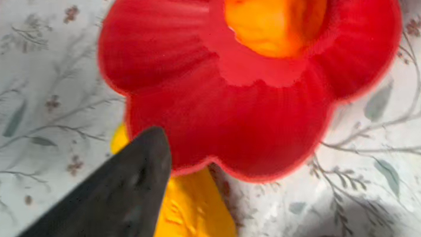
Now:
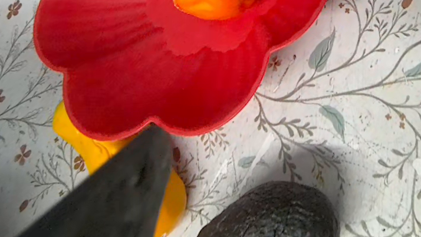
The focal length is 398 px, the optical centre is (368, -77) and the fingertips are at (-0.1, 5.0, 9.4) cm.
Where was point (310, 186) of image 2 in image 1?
out of view
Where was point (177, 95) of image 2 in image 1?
[234, 131]
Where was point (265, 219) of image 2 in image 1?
out of view
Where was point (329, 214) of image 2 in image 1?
out of view
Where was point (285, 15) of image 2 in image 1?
[343, 59]
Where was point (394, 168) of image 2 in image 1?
out of view
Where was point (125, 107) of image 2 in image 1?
[182, 136]
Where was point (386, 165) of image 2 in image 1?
out of view
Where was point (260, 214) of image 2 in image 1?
out of view
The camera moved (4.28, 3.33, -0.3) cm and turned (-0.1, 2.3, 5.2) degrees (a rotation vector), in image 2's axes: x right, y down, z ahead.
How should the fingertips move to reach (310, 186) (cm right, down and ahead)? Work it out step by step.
Same point in image 1: out of view, so can't triangulate
Depth: about 26.8 cm
Right of the camera: about -3.9 cm
Down from the camera: about 16.6 cm
Offset = (right, down, depth) - fingertips = (-3.9, 16.6, 26.8) - (-0.1, 5.0, 9.4) = (-3.8, 11.6, 17.4) cm
Between the fingers? no
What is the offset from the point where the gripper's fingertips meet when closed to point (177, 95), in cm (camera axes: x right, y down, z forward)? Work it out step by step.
Same point in image 1: (234, 131)
Lens distortion: small
With the camera's turn undone = (234, 131) rotated by (0.1, -2.3, -5.2) degrees = (236, 145)
Disparity in x = 236 - 177 = 59 px
Pixels from centre = 236 - 368 = -132 px
Depth = (focal length * move right - pixels from centre * move ahead) / disparity = (398 * 4.28 - (-132) * (-0.3)) / 59 = (1703.44 - 39.6) / 59 = 1663.84 / 59 = 28.2 cm
Right of the camera: about -13.4 cm
Down from the camera: about 11.4 cm
Offset = (right, down, depth) - fingertips = (-13.4, 11.4, 28.2) - (-0.1, 5.0, 9.4) = (-13.3, 6.4, 18.8) cm
Between the fingers? no
